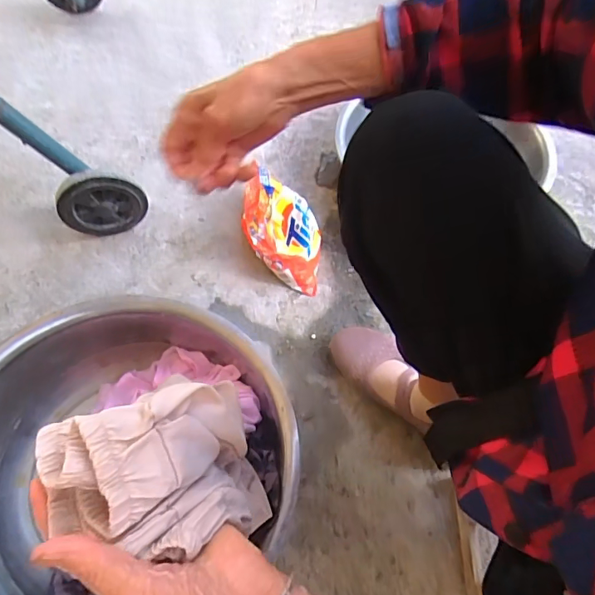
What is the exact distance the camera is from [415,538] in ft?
1.968

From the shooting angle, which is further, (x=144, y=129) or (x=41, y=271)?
(x=144, y=129)

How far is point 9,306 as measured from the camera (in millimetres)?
709

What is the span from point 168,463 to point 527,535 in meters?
0.229

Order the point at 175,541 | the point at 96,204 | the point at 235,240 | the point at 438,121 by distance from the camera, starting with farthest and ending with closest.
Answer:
the point at 235,240 > the point at 96,204 > the point at 438,121 > the point at 175,541

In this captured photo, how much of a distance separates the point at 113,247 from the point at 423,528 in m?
0.629

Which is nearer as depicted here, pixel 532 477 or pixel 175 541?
pixel 175 541

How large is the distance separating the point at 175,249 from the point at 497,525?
2.080 ft

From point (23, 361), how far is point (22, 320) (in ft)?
0.578

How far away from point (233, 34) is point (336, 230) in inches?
26.45

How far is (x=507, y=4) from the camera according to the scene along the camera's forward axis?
34.0 centimetres

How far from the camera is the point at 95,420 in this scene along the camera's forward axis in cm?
28.3

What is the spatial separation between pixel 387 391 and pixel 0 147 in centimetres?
85.5

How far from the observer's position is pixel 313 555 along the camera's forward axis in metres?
0.585

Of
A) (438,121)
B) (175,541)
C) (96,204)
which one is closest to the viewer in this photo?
(175,541)

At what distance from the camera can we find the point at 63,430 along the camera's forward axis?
0.304m

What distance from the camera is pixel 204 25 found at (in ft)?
3.850

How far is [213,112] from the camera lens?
383 millimetres

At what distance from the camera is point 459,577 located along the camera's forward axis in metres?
0.577

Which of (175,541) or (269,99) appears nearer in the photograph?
(175,541)

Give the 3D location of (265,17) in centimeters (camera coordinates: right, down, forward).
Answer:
(-8.1, -70.4, 117.3)

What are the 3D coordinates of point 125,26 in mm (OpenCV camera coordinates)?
(-420, -660, 1133)

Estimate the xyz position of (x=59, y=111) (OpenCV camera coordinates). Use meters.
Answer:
(-0.488, -0.381, 0.954)
